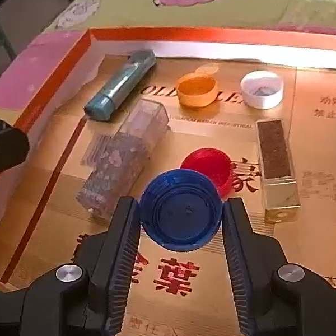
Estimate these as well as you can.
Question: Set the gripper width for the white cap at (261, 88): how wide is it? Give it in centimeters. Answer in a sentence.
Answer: In reality, the white cap at (261, 88) is 3 centimeters wide.

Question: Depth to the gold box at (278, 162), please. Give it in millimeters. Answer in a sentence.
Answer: The gold box at (278, 162) lies at roughly 182 millimeters from the camera.

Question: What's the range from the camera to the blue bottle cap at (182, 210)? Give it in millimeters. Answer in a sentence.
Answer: Seen from the camera, the blue bottle cap at (182, 210) lies at a depth of 123 millimeters.

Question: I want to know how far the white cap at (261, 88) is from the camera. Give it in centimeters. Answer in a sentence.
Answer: The white cap at (261, 88) has a depth from the camera of 24 centimeters.

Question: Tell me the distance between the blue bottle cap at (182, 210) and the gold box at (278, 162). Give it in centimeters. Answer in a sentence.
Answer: Measured point to point, the blue bottle cap at (182, 210) and the gold box at (278, 162) are 8 centimeters apart.

